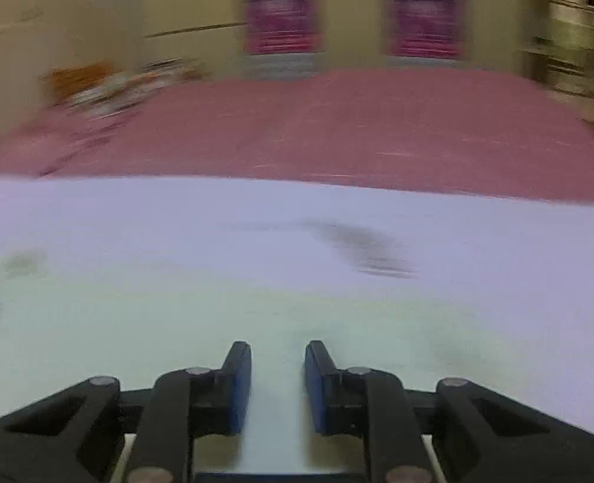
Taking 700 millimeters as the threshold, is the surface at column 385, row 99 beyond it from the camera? Yes
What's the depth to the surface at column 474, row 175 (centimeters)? 86.2 centimeters
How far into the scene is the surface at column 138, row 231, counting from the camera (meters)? 0.236 meters
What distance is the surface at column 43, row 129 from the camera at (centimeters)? 136.4 centimeters
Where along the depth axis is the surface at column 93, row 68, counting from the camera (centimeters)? 167.0 centimeters
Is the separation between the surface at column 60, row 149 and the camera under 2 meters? Yes
